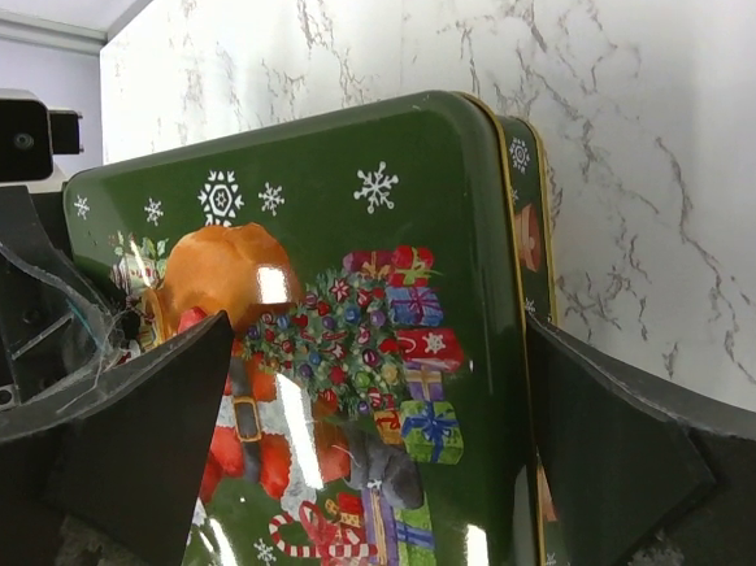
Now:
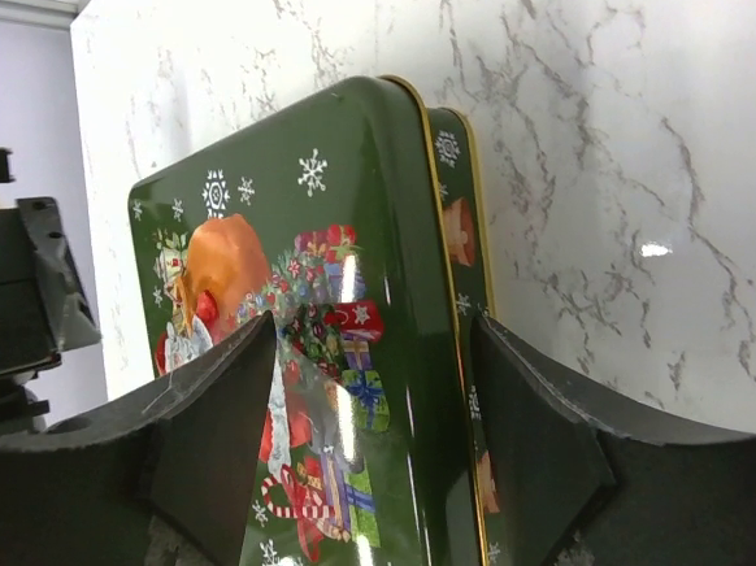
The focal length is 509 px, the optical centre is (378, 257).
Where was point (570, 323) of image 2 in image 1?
[575, 321]
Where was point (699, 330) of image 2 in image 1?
[690, 322]
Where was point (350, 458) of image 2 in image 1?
moved
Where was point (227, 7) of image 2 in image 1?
[260, 37]
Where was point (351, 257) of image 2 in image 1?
moved
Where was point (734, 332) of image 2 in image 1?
[720, 324]
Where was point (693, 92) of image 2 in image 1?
[682, 116]
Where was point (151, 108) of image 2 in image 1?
[178, 128]
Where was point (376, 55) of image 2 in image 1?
[400, 82]
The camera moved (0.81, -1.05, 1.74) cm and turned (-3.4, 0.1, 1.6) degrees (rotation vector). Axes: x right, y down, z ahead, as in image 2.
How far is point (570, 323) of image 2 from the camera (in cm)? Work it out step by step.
Match in image 1: (575, 321)
Lens distortion: small
With the camera's turn undone = (575, 321) rotated by (3.4, -0.1, -1.6) degrees = (574, 285)
Parallax in y = 285 - 323 = -38 px
Pixels from centre = 285 - 257 = 28 px
Depth = (focal length * move down - pixels from centre * move ahead) / parallax = (509 * (-1.05) - 28 * 1.74) / (-38) = (-534.45 - 48.72) / (-38) = -583.17 / (-38) = 15.3 cm
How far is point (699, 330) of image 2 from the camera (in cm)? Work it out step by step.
Match in image 1: (690, 322)
Lens distortion: small
With the camera's turn undone = (690, 322) rotated by (3.4, -0.1, -1.6) degrees = (688, 283)
Parallax in y = 283 - 330 = -47 px
Pixels from centre = 283 - 257 = 26 px
Depth = (focal length * move down - pixels from centre * move ahead) / parallax = (509 * (-1.05) - 26 * 1.74) / (-47) = (-534.45 - 45.24) / (-47) = -579.69 / (-47) = 12.3 cm
